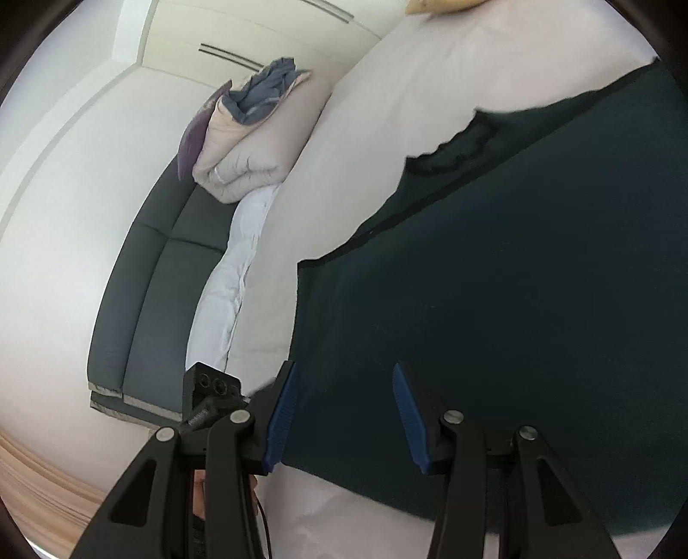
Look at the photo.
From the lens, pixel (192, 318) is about 117.8 cm away.
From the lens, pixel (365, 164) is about 36.4 cm away.
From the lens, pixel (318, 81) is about 95.8 cm away.
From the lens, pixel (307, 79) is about 92.4 cm away.
